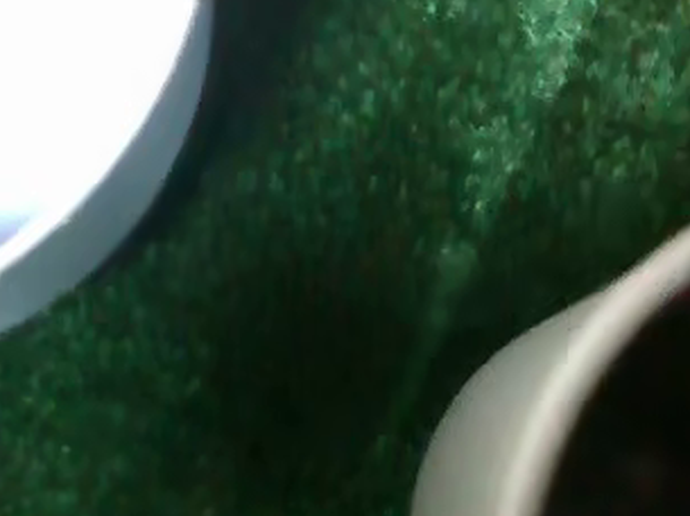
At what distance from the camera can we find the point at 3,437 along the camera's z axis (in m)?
0.200

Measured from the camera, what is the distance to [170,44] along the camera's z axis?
155 mm

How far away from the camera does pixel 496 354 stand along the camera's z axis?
0.200 meters

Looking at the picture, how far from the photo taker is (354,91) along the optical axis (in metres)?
0.211

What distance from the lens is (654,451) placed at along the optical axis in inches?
7.77

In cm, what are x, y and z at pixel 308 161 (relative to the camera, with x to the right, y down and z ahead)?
(-0.6, -1.5, 20.8)

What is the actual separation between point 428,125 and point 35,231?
78 mm

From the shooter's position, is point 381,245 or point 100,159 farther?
point 381,245

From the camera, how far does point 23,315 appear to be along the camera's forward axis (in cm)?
18.1

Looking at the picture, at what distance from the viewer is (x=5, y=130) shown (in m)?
0.206

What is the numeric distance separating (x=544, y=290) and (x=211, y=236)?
5.0 centimetres

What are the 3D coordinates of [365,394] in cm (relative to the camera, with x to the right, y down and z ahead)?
(0.3, 2.0, 20.2)

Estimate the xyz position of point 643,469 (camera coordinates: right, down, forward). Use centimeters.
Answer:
(4.2, 3.0, 19.7)

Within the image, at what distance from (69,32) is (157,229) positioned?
3.3 centimetres

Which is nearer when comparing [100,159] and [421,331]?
[100,159]

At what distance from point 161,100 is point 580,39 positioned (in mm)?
82

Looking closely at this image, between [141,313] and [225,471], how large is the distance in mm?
27

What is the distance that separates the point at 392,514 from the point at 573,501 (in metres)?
0.026

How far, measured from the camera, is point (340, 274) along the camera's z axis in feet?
0.674

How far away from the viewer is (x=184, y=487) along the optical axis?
19.9 centimetres
